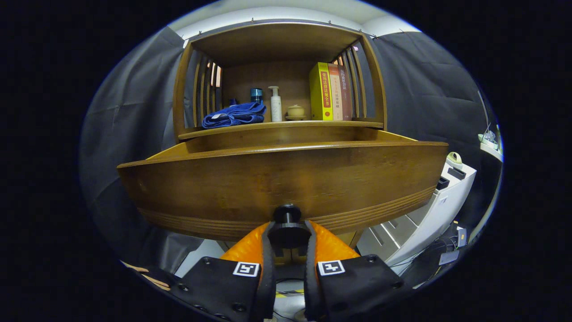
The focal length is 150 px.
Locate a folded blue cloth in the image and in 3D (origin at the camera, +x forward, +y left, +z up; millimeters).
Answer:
(233, 115), at (381, 163, 171)

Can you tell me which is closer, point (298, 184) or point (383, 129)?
point (298, 184)

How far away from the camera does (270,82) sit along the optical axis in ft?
1.90

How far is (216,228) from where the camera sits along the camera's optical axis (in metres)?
0.15

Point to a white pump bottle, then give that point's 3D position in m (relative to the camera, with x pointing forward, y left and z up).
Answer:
(276,105), at (0.585, 0.059, 0.305)

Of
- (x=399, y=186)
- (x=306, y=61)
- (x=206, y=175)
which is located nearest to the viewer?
(x=206, y=175)

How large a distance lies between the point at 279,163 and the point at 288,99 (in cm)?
60.5

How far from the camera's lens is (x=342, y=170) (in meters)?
0.14

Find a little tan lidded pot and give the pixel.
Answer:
[295,112]

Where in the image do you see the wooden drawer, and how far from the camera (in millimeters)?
(286, 179), 133 millimeters

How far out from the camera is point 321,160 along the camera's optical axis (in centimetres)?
12.9

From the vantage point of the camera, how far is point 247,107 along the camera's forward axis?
431 millimetres

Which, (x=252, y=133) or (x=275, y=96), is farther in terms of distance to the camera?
(x=275, y=96)

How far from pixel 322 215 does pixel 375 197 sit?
69mm

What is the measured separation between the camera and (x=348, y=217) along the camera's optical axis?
156 millimetres

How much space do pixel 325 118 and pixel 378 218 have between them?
17.22 inches

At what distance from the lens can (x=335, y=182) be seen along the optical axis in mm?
139

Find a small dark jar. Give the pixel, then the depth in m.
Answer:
(256, 95), 0.552 m

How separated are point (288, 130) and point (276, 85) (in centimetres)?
39.8

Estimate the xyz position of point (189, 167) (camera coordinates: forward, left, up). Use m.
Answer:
(0.122, 0.101, -0.001)

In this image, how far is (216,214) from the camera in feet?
0.47

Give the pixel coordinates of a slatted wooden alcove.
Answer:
(277, 42)

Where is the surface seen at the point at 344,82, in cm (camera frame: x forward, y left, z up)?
(44.6, -21.2, 37.3)
